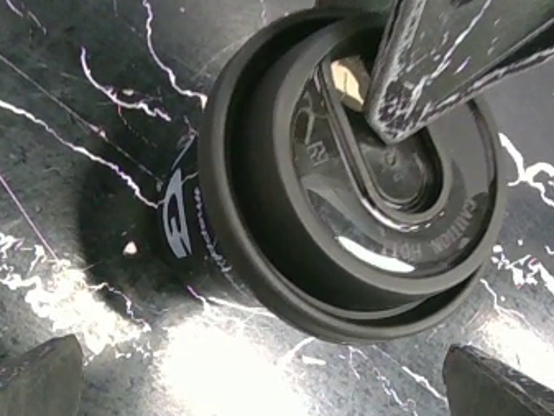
Looking through the camera, the spot at column 280, row 208 is about 0.144 m away.
In this image, the depth of the spot at column 300, row 201 is roughly 0.142 m.
The image puts the spot at column 449, row 12 at a depth of 0.137 m.
A straight line from the spot at column 275, row 40 to the spot at column 300, row 201 would be 0.044 m long.
In the real scene, the spot at column 449, row 12 and the spot at column 79, row 51 are separated by 0.151 m, point to point.
The range from the camera to the spot at column 79, row 51 is 0.242 m.
The camera sees the spot at column 217, row 303 at a depth of 0.250 m.
A straight line from the spot at column 217, row 303 to the spot at column 498, row 206 would be 0.121 m long.
